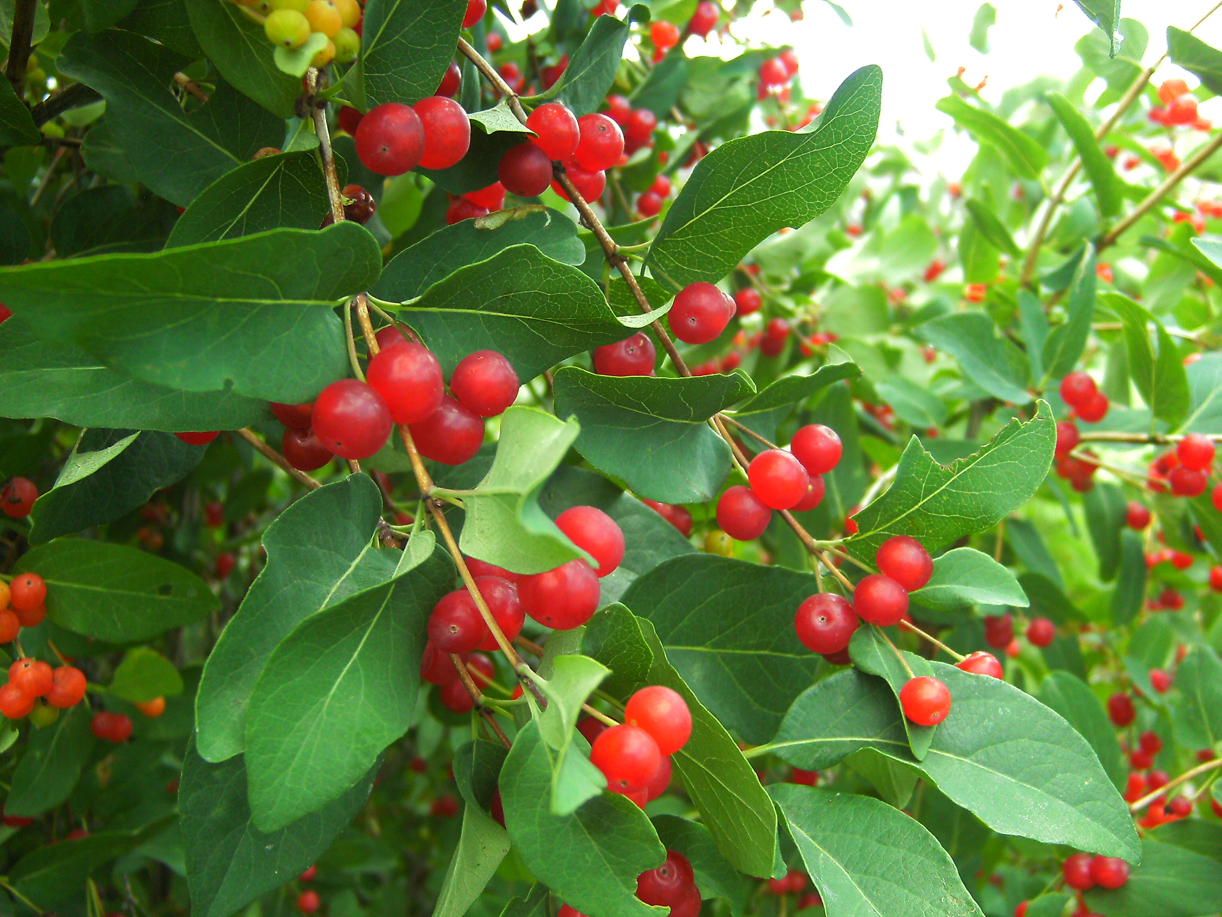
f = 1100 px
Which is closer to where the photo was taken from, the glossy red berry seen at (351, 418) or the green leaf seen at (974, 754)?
the glossy red berry
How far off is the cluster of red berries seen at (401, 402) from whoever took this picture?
about 107 millimetres
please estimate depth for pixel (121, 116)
about 129 millimetres
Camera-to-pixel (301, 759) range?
about 101 millimetres
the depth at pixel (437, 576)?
about 116 millimetres
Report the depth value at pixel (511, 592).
about 114 millimetres
